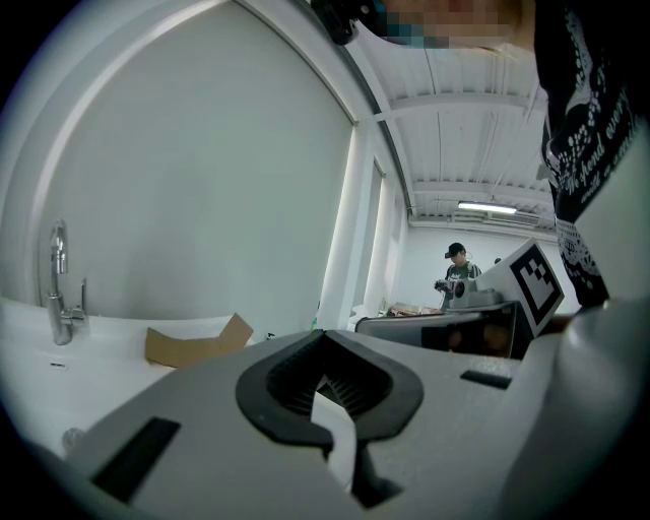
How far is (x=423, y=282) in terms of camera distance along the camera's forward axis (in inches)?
114.73

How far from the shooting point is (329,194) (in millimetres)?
1134

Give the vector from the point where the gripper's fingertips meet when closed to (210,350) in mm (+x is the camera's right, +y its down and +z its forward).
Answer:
(-310, 190, 202)

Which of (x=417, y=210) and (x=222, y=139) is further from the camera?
(x=417, y=210)

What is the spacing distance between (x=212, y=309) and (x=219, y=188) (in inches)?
20.15

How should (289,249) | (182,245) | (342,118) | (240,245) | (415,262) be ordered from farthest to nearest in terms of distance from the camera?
(415,262) > (342,118) > (289,249) > (240,245) > (182,245)

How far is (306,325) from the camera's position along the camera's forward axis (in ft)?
3.70

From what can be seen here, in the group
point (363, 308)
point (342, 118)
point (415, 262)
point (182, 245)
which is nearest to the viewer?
point (182, 245)

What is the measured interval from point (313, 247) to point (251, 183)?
0.58 meters

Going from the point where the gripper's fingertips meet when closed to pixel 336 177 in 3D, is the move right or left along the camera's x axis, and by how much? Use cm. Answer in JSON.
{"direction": "right", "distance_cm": 8.5}

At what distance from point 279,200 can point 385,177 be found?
1983 millimetres

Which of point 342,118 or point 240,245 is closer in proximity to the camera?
point 240,245

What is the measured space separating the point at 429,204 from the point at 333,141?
2.75 m

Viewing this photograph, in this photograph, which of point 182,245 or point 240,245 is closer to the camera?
point 182,245

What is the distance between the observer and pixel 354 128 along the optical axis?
4.202ft

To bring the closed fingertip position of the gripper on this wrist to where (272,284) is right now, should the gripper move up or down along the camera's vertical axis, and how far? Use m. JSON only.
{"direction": "down", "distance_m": 0.093}

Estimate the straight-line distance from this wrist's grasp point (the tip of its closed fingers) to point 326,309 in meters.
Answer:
1.17

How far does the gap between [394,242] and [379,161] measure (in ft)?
4.55

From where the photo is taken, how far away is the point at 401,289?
10.244 ft

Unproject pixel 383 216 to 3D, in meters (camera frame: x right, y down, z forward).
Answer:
(0.829, -0.600, 2.072)

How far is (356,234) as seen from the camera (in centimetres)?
121.2

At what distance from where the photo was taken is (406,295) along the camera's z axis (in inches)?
120.32

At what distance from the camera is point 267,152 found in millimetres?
658

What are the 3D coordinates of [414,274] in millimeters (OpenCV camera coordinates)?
(1929, 347, 3020)

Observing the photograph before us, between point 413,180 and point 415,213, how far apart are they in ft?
3.04

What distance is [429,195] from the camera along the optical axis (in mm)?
2533

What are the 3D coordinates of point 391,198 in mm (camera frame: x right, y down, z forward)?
(959, -875, 2038)
